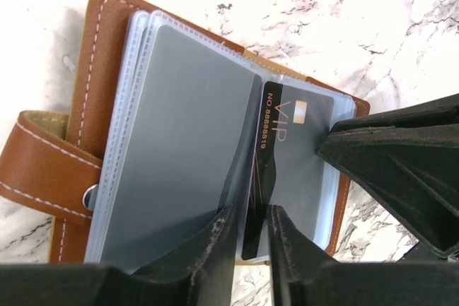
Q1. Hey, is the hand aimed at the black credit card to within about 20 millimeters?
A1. no

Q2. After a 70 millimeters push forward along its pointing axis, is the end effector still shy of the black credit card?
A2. no

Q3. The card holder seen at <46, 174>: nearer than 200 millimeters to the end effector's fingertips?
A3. yes

